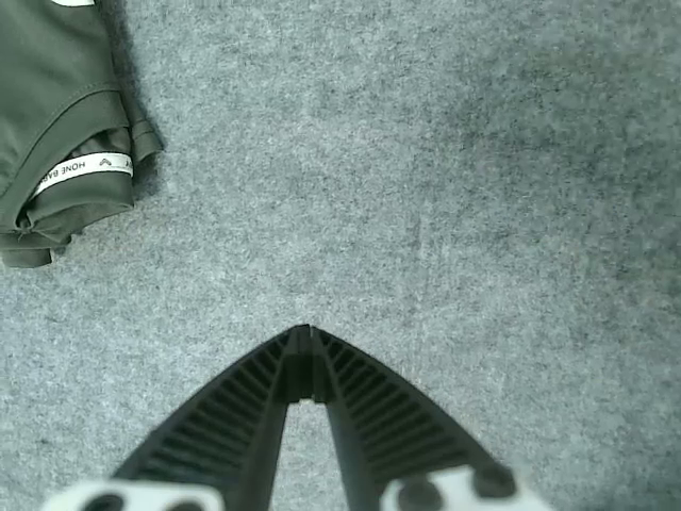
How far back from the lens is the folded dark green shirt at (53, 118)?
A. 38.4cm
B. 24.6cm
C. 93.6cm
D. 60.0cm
B
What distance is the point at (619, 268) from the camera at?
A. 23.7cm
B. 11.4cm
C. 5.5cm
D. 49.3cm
A
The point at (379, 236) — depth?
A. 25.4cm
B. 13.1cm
A
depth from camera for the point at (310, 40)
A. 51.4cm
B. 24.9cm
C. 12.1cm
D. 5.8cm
B
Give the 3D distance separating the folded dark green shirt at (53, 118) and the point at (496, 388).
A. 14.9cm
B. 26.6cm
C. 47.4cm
B
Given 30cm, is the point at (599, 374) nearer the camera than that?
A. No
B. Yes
B
